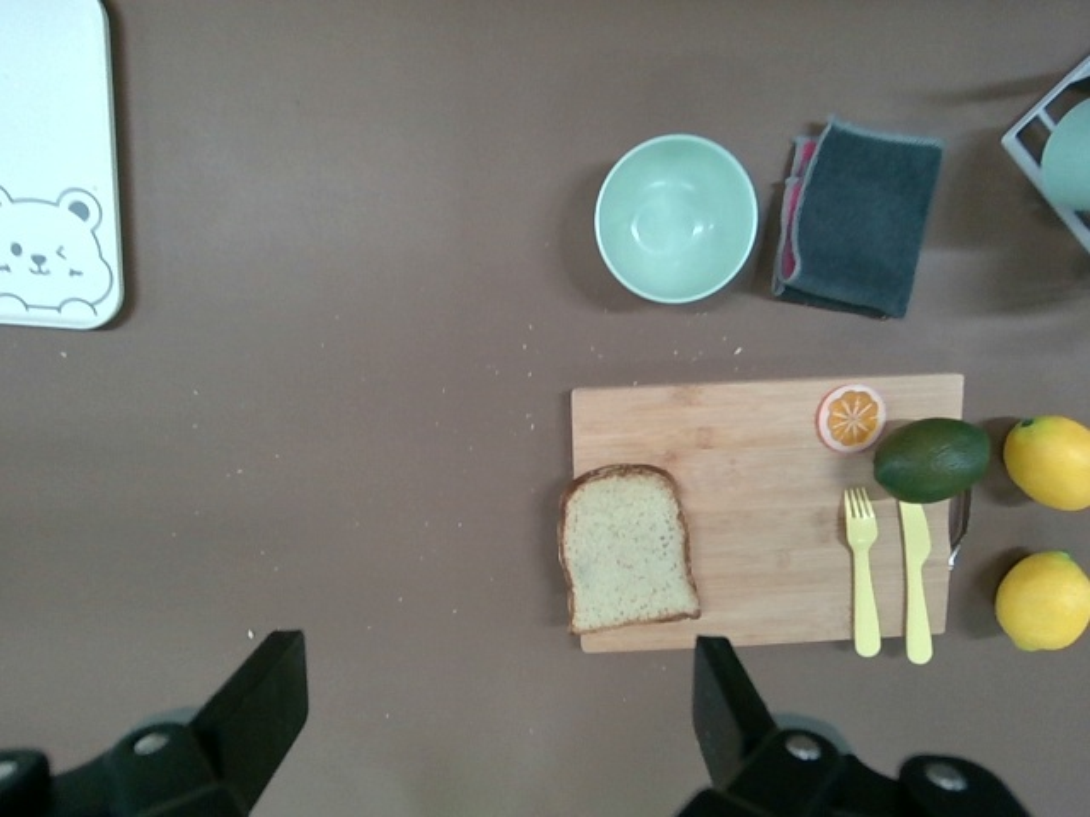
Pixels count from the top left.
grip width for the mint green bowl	0.119 m.
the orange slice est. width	0.056 m.
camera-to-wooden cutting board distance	0.560 m.
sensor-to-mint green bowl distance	0.517 m.
